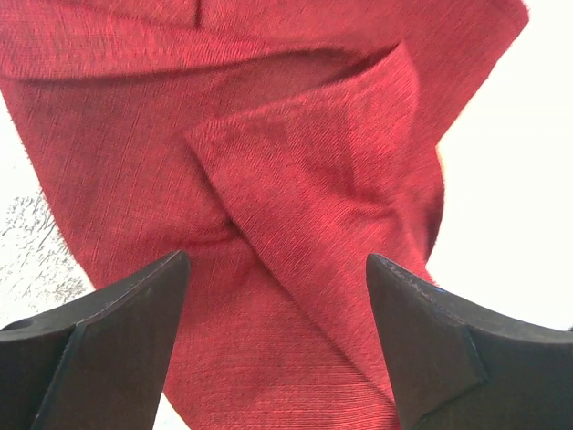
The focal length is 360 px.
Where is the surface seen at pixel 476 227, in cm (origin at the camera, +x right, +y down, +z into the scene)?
(13.3, 0.9, 25.2)

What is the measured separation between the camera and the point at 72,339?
0.07 m

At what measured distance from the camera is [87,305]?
0.286 ft

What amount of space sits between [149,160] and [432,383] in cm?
13.8

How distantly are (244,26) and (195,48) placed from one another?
0.03 m

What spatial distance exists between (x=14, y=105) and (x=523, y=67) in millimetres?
275

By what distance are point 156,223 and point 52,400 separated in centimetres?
10.6

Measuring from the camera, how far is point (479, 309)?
8.8cm

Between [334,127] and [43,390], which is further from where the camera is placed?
[334,127]

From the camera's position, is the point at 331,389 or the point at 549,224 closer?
the point at 331,389

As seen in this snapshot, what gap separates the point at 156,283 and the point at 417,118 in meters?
0.17

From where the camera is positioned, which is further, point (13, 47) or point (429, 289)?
point (13, 47)

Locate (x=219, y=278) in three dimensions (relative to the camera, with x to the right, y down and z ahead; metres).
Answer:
(-0.031, 0.029, 0.163)

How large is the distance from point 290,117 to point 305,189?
36 mm

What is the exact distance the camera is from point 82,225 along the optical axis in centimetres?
15.6

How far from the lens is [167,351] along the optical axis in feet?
0.40

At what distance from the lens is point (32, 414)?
0.06 m

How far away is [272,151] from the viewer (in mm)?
152

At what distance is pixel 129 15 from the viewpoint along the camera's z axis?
139mm

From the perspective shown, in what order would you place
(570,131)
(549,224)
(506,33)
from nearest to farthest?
(506,33)
(570,131)
(549,224)

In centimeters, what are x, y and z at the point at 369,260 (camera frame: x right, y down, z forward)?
(3.4, 1.9, 14.7)

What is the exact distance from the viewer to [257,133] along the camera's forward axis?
14.7cm

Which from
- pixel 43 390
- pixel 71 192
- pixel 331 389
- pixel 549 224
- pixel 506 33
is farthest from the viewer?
pixel 549 224
